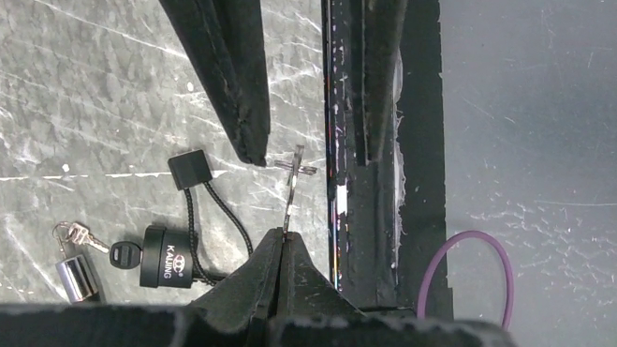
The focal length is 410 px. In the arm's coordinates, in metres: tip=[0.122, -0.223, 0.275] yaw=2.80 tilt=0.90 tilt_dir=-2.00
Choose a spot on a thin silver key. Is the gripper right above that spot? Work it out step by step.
Thin silver key: at (80, 236)
Where the gripper would land: (269, 210)
Error right in the picture ≈ -0.183 m
Error up in the picture ≈ -0.026 m
Picture right, in the arm's axes = (cos(yaw), sin(yaw)) = (cos(2.80), sin(2.80)) = (-0.942, 0.335)
Picture up, in the arm's axes = (-sin(yaw), cos(yaw)) = (-0.335, -0.942)
Move = error right × picture right + error up × picture up = -0.183 × (-0.942, 0.335) + (-0.026) × (-0.335, -0.942) = (0.181, -0.037) m
Target = tip + move = (0.122, -0.223) + (0.181, -0.037) = (0.303, -0.260) m
Length of the move = √(0.181² + (-0.037)²) = 0.185 m
Lined up (within 0.02 m)? 0.185 ≥ 0.02, so no
